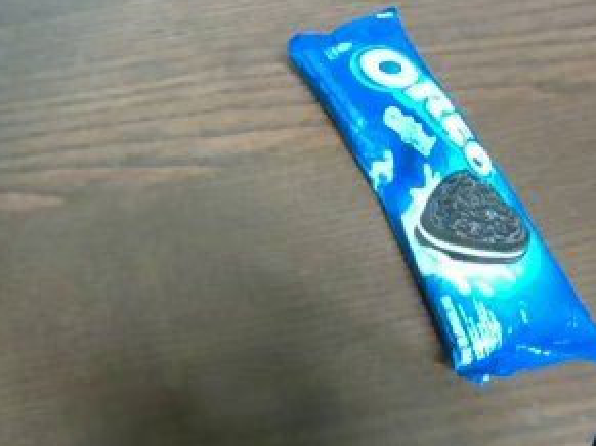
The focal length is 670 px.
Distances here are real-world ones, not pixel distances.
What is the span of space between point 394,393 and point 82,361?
12.5 cm

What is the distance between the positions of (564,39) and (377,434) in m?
0.238

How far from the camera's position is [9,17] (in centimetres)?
38.7

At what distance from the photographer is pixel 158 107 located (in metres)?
0.342

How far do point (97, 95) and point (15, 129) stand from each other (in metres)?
0.046

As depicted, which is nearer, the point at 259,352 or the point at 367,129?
the point at 259,352

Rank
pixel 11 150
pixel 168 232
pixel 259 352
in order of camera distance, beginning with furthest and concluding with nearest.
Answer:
pixel 11 150
pixel 168 232
pixel 259 352

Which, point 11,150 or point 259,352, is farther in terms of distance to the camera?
point 11,150

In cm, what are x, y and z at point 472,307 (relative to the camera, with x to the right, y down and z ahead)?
(6.4, 3.1, 24.9)

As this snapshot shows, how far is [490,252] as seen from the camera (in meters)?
0.257

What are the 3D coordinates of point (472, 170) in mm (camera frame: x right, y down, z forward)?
(71, -21, 277)

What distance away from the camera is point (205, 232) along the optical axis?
0.299 metres

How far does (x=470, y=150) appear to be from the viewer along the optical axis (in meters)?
0.282

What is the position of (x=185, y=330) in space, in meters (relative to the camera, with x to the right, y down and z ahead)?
(-0.047, 0.044, 0.273)

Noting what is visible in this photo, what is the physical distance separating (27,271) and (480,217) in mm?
194

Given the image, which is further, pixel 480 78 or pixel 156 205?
pixel 480 78

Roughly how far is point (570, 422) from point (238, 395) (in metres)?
0.123

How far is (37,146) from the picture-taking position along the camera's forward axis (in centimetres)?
33.0

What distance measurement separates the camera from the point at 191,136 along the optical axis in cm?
33.1

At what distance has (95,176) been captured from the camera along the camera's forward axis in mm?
318

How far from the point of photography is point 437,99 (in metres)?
0.297

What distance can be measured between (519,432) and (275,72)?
0.211 meters

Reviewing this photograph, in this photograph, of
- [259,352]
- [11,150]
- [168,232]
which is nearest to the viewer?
[259,352]
